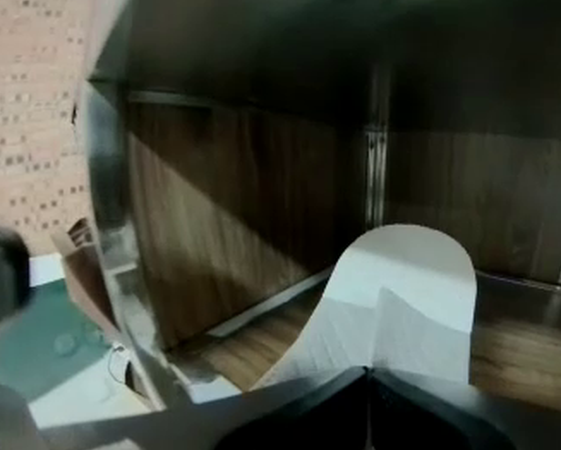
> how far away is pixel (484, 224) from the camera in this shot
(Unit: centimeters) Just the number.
32.9
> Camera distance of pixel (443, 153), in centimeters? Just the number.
36.5
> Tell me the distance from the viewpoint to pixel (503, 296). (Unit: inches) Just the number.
10.2
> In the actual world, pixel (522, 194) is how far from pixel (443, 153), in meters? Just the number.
0.149
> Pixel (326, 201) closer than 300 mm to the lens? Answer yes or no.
no
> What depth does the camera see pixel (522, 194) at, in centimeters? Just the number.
27.6
